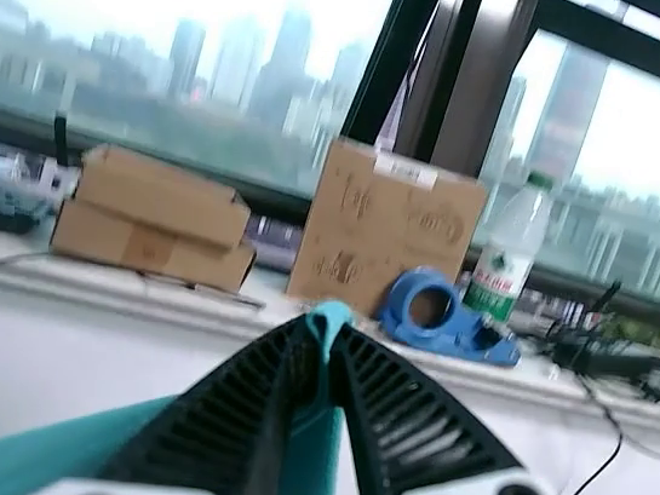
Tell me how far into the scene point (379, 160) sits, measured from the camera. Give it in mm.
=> 605 mm
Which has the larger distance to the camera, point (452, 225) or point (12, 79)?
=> point (12, 79)
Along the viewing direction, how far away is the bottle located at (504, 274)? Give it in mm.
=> 665 mm
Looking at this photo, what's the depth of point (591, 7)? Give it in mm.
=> 817 mm
